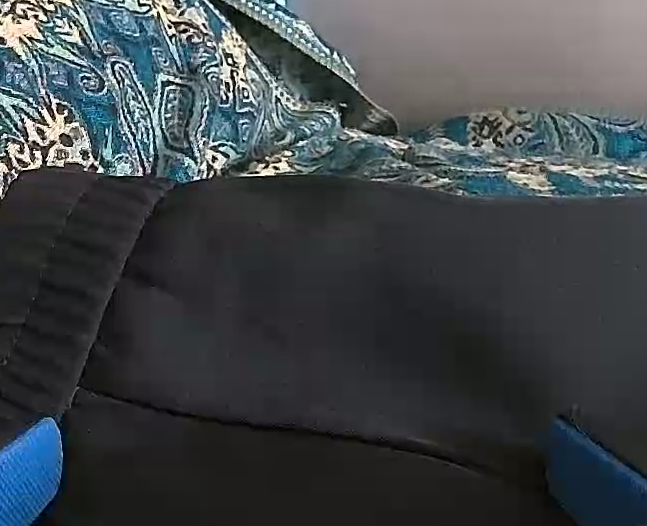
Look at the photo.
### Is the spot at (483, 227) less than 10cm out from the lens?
No

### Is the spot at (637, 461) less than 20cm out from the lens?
Yes

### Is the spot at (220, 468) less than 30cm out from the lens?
Yes

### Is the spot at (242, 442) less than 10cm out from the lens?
No

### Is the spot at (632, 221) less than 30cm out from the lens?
Yes

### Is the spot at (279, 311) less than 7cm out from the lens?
No

